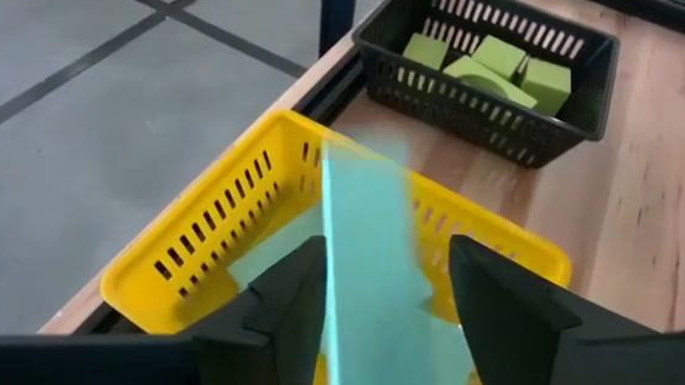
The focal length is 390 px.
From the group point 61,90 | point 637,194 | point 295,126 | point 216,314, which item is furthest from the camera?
point 61,90

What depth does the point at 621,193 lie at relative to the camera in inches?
9.94

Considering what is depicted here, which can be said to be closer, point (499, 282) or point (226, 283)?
point (499, 282)

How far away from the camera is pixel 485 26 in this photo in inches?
11.62

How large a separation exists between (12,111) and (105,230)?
0.648m

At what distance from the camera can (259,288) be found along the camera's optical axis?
0.074 m

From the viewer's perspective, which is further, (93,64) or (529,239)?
(93,64)

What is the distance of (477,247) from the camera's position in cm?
9.5

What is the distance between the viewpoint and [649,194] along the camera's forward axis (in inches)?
9.97

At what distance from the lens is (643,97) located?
30.7 cm

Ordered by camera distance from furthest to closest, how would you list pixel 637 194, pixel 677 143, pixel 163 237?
pixel 677 143
pixel 637 194
pixel 163 237

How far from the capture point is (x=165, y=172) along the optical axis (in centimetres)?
124.1

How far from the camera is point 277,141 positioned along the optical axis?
0.201 metres

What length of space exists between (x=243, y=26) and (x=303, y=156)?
172.1cm

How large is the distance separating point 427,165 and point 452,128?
3.4 centimetres

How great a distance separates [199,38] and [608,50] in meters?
1.690

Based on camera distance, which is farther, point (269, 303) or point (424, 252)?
point (424, 252)

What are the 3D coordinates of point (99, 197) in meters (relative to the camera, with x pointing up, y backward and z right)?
(-0.016, -1.182, -0.720)

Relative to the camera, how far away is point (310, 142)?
0.199 meters

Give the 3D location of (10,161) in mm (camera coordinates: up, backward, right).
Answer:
(96, -1247, -1035)

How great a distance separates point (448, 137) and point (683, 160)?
0.174 meters

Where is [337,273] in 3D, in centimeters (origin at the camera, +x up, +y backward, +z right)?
(-2.9, -14.2, -0.2)

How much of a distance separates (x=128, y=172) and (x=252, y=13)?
3.129 feet
